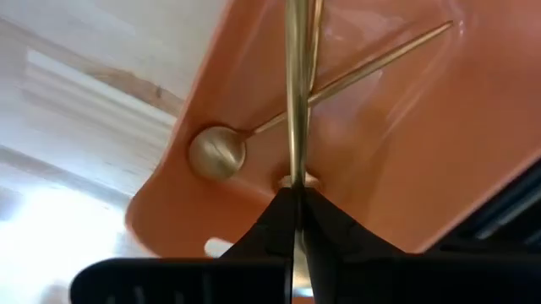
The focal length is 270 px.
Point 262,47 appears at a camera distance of 16.8 centimeters.
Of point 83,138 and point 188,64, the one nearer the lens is point 188,64.
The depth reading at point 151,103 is 18.8 centimeters.
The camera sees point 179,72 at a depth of 17.7 centimeters.
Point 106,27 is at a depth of 16.4 centimeters.
